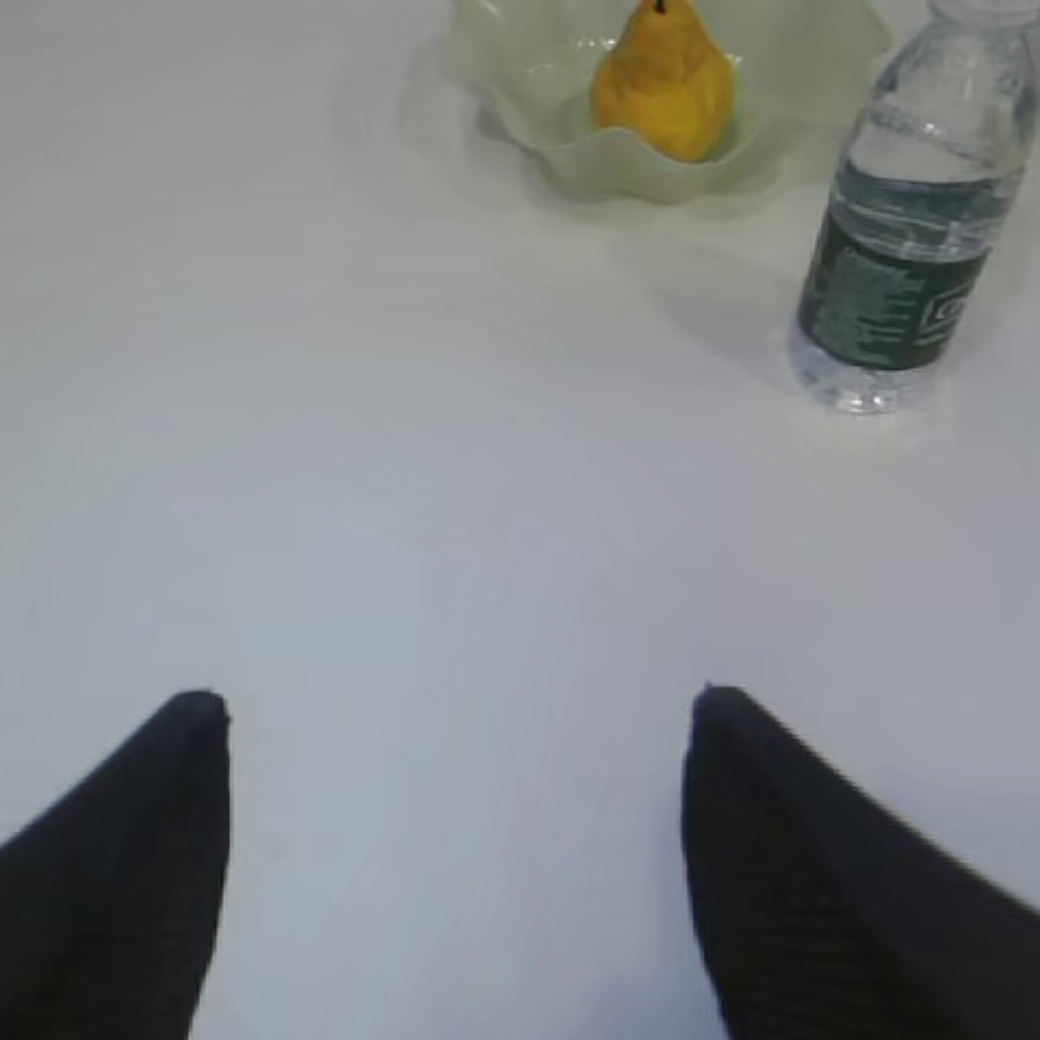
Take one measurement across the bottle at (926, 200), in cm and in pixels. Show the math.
Physical size ≈ 5.6 cm
Endpoints: (840, 162), (998, 232)
Apparent size = sqrt((998 - 840)^2 + (232 - 162)^2) = 173 px
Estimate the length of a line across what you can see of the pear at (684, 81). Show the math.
Physical size ≈ 6.1 cm
Endpoints: (612, 50), (732, 102)
Apparent size = sqrt((732 - 612)^2 + (102 - 50)^2) = 131 px
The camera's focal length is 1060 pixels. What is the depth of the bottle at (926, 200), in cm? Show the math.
Distance from the camera = focal length * physical size / apparent size = 1060 * 5.6 / 173 = 34.3 cm
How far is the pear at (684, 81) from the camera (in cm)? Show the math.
Distance from the camera = focal length * physical size / apparent size = 1060 * 6.1 / 131 = 49.4 cm
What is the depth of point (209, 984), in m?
0.301
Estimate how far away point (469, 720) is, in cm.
34.7
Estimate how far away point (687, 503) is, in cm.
39.8
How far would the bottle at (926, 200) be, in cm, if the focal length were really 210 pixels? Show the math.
Distance from the camera = focal length * physical size / apparent size = 210 * 5.6 / 173 = 6.8 cm
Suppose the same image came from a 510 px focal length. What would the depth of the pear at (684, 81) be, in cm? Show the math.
Distance from the camera = focal length * physical size / apparent size = 510 * 6.1 / 131 = 23.7 cm
